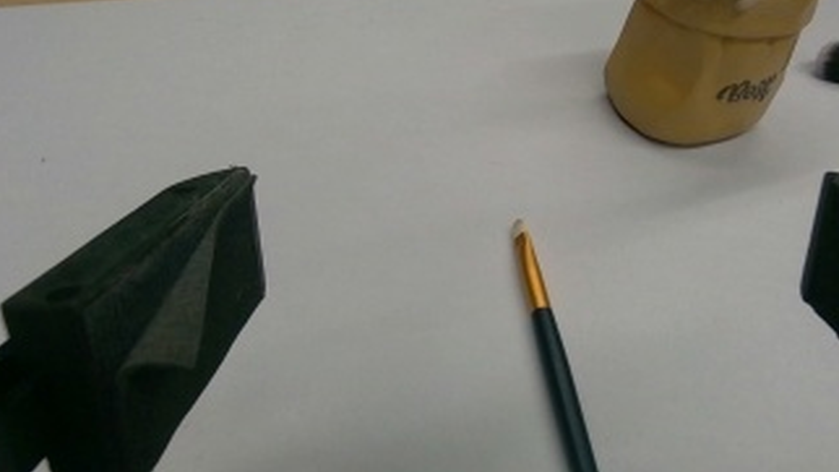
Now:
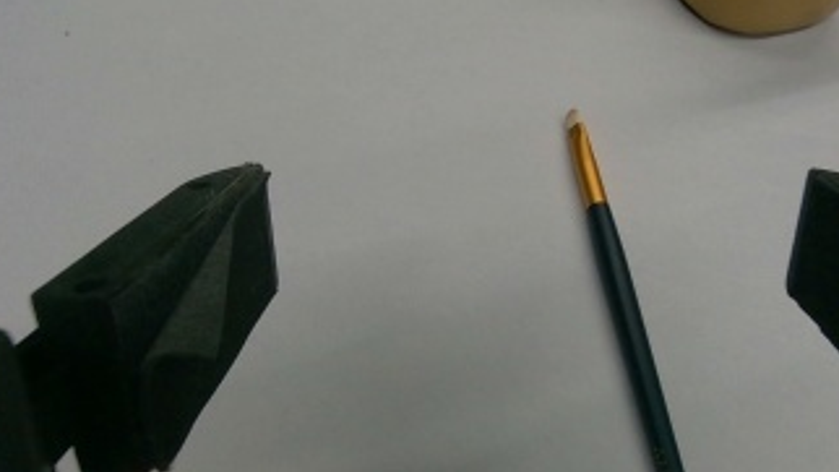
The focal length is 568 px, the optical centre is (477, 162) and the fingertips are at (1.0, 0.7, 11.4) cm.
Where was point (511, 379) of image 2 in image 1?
out of view
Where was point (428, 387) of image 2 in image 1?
out of view
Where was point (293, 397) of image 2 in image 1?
out of view
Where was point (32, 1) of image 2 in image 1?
[12, 128]
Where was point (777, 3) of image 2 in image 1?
[702, 118]
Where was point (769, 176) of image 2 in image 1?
[707, 274]
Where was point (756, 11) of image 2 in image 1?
[685, 125]
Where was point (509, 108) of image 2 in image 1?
[459, 219]
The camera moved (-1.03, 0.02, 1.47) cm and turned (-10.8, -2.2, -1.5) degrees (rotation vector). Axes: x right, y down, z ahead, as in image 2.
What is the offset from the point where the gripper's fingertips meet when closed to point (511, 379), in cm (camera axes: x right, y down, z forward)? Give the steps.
Same point in image 1: out of view, so can't triangulate
Depth ~ 14.6 cm
Right of the camera = (x - centre x) * depth / focal length = (511 - 477) * 14.6 / 568 = 0.9 cm
Down from the camera = (y - centre y) * depth / focal length = (379 - 162) * 14.6 / 568 = 5.6 cm
Offset = (right, down, depth) - fingertips = (0.9, 5.6, 14.6) - (1.0, 0.7, 11.4) = (-0.1, 4.9, 3.2) cm
If I closed now, would that point be between the fingertips? no
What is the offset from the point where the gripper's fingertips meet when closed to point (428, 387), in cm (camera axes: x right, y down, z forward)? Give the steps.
Same point in image 1: out of view, so can't triangulate
Depth ~ 14.3 cm
Right of the camera = (x - centre x) * depth / focal length = (428 - 477) * 14.3 / 568 = -1.2 cm
Down from the camera = (y - centre y) * depth / focal length = (387 - 162) * 14.3 / 568 = 5.7 cm
Offset = (right, down, depth) - fingertips = (-1.2, 5.7, 14.3) - (1.0, 0.7, 11.4) = (-2.2, 5.0, 2.9) cm
If I closed now, would that point be between the fingertips? no
